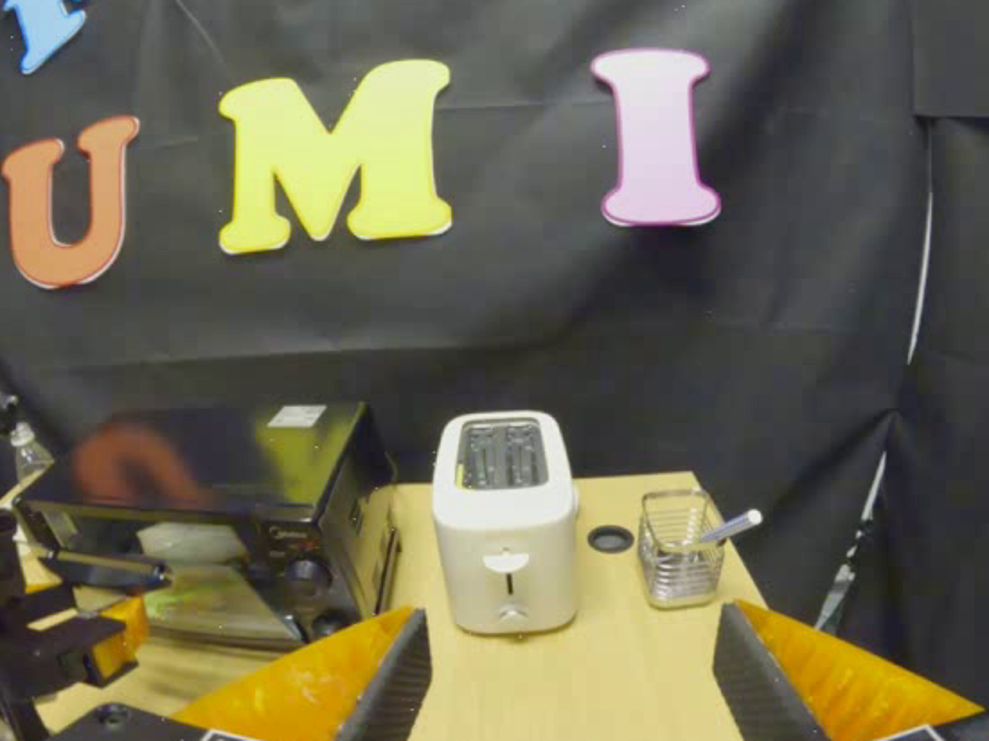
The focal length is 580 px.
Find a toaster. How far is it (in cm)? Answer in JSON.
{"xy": [506, 524], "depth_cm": 43.4}
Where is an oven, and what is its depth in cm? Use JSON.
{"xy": [209, 488], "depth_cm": 39.5}
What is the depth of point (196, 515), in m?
0.365
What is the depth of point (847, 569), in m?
1.026
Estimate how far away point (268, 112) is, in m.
0.670
